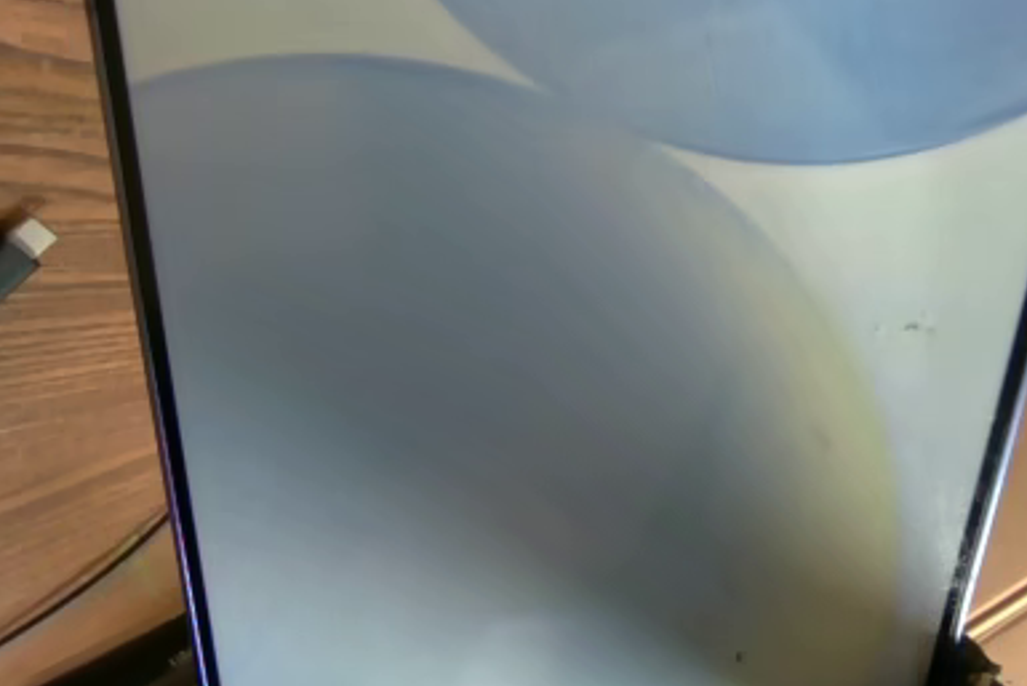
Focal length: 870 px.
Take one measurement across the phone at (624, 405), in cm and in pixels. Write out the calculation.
Real size ≈ 7.0 cm
Edge pixels: (156, 405), (1017, 405)
Size in the image = 1017 - 156 = 861 px
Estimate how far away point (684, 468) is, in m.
0.07
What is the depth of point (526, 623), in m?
0.08
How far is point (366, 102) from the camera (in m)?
0.06
